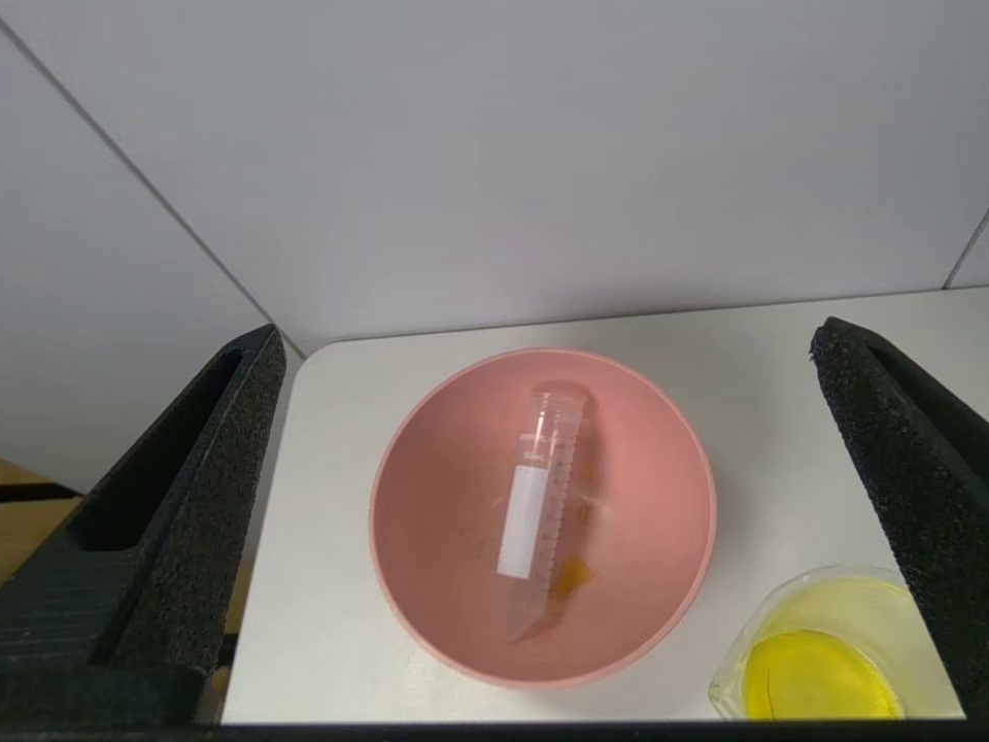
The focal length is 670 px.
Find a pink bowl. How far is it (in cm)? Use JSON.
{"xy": [445, 470], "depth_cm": 34.1}
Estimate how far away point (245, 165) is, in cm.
30.6
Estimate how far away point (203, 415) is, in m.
0.094
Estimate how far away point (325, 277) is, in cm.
38.4
